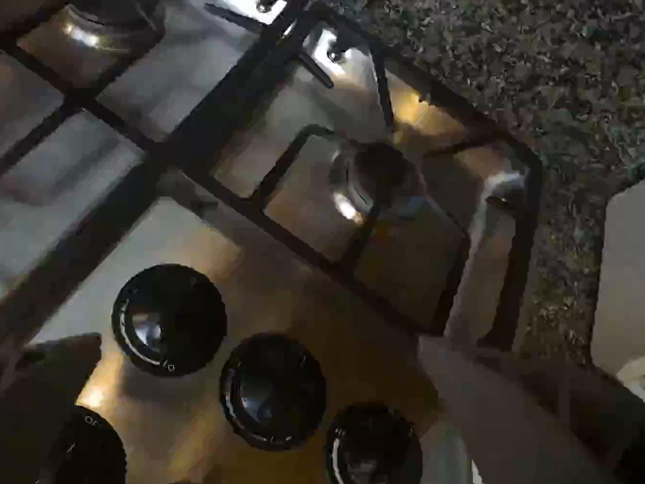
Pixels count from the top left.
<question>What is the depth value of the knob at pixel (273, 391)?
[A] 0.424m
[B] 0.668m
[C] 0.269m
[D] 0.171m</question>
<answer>C</answer>
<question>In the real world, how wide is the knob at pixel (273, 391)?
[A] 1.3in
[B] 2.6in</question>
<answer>B</answer>
